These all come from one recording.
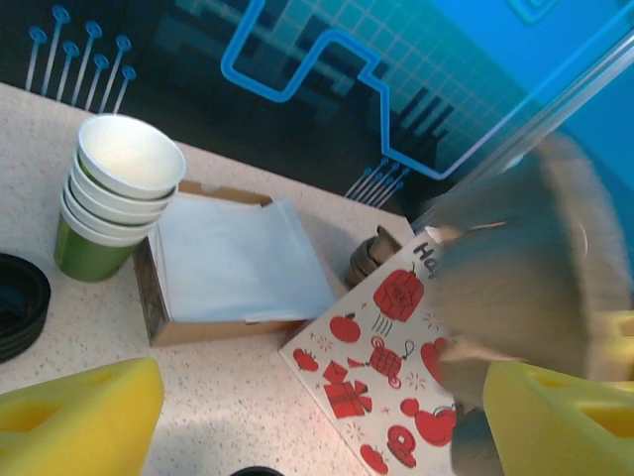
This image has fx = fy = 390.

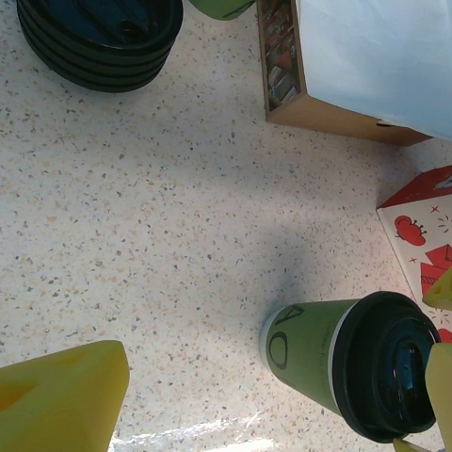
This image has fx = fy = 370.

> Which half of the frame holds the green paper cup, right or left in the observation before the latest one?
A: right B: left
B
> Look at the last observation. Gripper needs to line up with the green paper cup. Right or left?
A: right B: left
A
